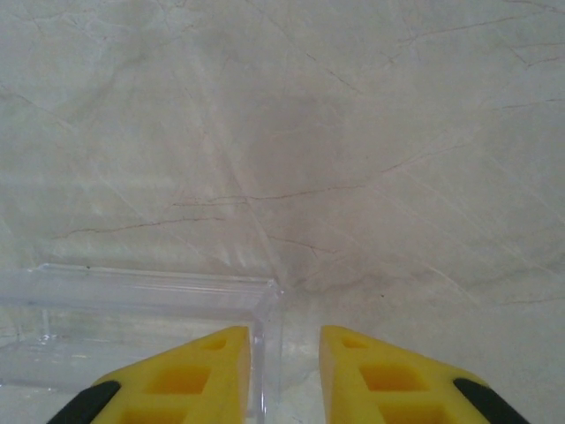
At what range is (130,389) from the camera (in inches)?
2.39

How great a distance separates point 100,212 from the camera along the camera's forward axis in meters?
0.14

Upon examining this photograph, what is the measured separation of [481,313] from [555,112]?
79mm

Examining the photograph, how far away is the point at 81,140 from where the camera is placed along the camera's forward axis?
134mm

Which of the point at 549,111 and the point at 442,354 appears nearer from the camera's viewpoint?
the point at 549,111

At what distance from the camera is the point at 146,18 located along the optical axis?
123 mm

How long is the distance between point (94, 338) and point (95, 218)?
0.188ft

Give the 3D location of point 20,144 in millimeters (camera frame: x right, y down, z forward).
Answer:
(-102, -27, 136)

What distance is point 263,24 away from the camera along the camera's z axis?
4.74 inches

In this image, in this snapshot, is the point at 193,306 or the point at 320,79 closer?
the point at 320,79

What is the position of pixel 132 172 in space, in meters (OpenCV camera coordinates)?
(-0.057, -0.016, 0.135)

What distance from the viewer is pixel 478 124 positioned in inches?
4.83

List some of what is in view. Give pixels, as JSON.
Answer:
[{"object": "clear plastic box", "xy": [132, 309]}]

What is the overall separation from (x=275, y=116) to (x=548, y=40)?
0.312 ft

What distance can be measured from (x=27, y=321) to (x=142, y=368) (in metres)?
0.12

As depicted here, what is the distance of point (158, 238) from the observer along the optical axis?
0.14 meters

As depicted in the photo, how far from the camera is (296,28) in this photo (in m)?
0.12
